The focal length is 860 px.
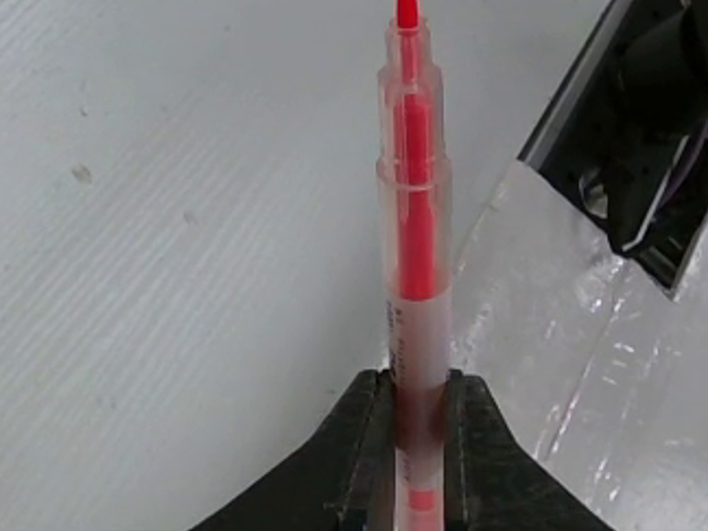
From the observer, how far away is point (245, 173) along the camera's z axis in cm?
39.8

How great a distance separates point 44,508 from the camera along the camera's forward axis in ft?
1.10

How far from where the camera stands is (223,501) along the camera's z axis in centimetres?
36.3

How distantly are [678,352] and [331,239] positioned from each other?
22.2cm

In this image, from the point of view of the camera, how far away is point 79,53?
37.9cm

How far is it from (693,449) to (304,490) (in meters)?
0.44

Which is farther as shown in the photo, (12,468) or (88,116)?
(88,116)

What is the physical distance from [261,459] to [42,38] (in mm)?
198

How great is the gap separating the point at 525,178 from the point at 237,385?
194mm

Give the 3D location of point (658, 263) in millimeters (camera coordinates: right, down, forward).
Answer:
(180, -1, 489)

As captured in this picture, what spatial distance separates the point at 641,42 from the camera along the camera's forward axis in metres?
0.48

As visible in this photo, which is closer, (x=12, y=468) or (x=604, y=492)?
(x=12, y=468)

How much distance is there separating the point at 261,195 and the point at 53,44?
0.342 ft

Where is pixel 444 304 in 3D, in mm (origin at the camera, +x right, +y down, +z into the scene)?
(13, 6, 123)

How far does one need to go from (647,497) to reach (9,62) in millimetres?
375

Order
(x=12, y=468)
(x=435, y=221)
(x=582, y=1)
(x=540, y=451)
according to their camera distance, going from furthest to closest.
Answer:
(x=582, y=1), (x=540, y=451), (x=12, y=468), (x=435, y=221)

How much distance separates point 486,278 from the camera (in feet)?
1.44

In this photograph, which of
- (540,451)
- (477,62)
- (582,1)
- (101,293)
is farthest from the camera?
(582,1)

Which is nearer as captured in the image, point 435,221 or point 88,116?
point 435,221

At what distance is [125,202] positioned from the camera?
373 mm

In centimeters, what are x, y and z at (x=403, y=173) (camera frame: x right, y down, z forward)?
(0.6, -1.1, 10.3)

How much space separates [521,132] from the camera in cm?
46.8

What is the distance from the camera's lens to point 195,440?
0.36 meters
